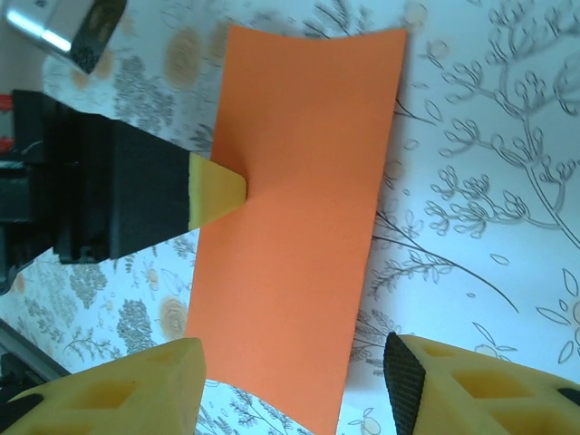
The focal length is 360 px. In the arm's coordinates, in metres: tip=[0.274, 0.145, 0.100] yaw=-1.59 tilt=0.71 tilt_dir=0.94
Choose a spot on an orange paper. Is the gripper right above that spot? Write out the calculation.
Orange paper: at (306, 104)
Going straight down, the gripper lands at: (405, 281)
Offset right in the image ≈ -0.047 m
Offset up in the image ≈ 0.088 m
Image right, in the arm's axes = (cos(yaw), sin(yaw)) = (cos(-1.59), sin(-1.59)) = (-0.019, -1.000)
Image up, in the arm's axes = (-sin(yaw), cos(yaw)) = (1.000, -0.019)
Move = offset right × image right + offset up × image up = -0.047 × (-0.019, -1.000) + 0.088 × (1.000, -0.019) = (0.089, 0.045) m
Target = tip + move = (0.274, 0.145) + (0.089, 0.045) = (0.363, 0.190) m
Distance to move = √(0.089² + 0.045²) = 0.100 m
Lined up (within 0.02 m)? 0.100 ≥ 0.02, so no
